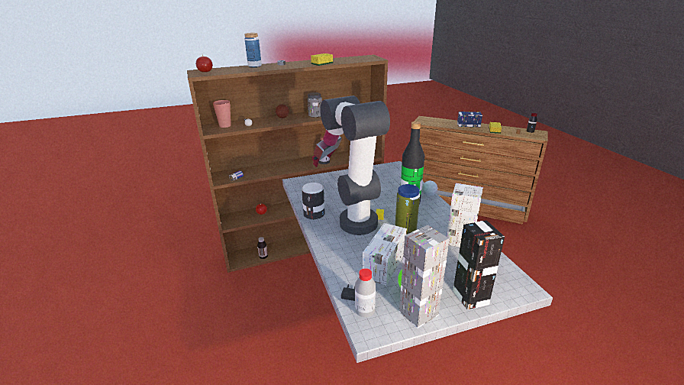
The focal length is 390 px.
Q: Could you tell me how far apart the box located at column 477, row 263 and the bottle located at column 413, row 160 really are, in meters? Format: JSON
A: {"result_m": 0.50}
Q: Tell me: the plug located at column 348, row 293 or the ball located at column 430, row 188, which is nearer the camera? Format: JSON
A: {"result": "plug"}
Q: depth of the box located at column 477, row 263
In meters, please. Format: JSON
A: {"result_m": 0.89}
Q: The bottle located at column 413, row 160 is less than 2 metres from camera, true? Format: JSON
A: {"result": true}
